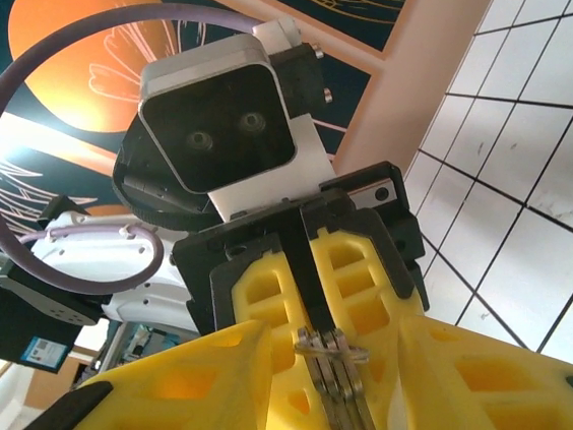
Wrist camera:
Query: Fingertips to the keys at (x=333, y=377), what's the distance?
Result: Approx. 1 centimeter.
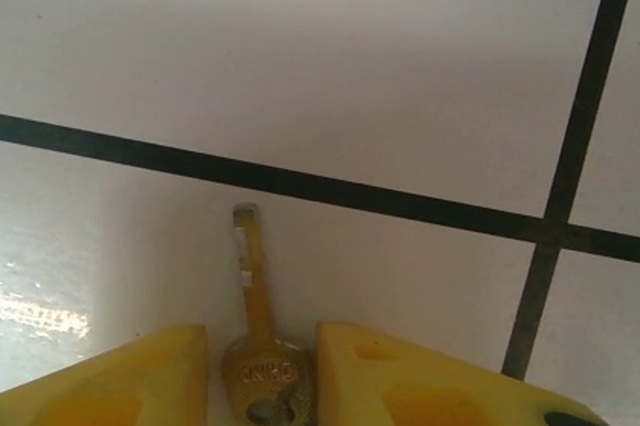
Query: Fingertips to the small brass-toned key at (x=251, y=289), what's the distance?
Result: Approx. 1 centimeter.
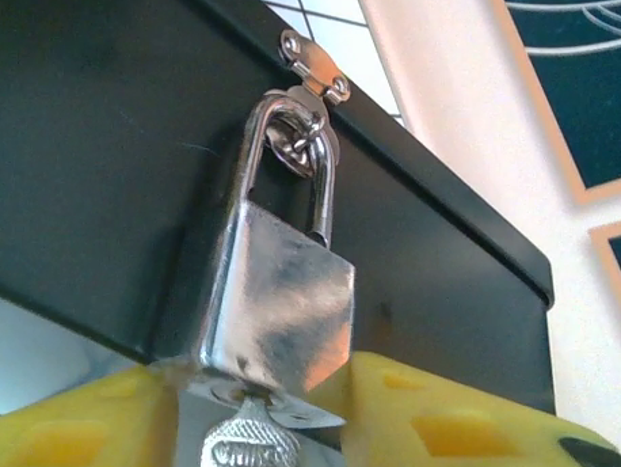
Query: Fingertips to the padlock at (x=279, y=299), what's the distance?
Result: Approx. 2 centimeters.
